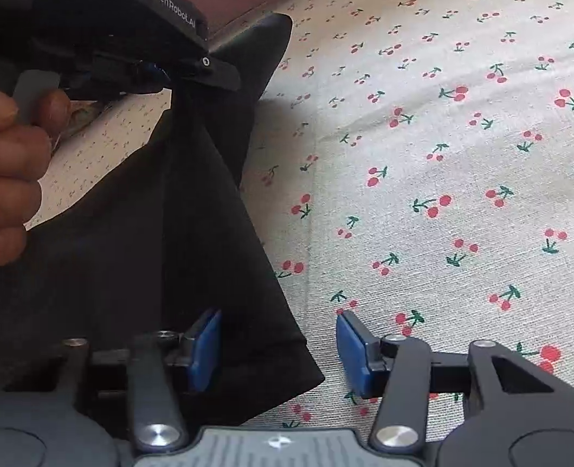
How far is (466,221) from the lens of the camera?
0.597 ft

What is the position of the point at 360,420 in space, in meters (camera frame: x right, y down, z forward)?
(0.031, 0.077, 0.153)

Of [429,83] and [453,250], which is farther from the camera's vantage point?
[429,83]

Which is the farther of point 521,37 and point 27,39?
point 521,37

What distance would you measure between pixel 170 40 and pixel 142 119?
338mm

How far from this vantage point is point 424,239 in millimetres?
191

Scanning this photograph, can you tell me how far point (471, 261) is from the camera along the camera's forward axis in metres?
0.170

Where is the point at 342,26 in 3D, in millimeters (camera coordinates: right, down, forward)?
(48, -177, 314)

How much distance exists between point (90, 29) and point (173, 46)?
42 millimetres

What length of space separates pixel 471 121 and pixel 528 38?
7.5cm

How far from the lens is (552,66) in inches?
7.41

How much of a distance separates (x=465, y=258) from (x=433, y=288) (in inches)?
0.79

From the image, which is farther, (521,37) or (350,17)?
(350,17)

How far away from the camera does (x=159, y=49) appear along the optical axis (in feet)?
0.501

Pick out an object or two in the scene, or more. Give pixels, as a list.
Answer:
- pants (183, 234)

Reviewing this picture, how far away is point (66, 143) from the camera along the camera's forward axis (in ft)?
2.186

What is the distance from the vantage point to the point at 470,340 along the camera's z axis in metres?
0.151

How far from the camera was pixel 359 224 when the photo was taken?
21.9 cm
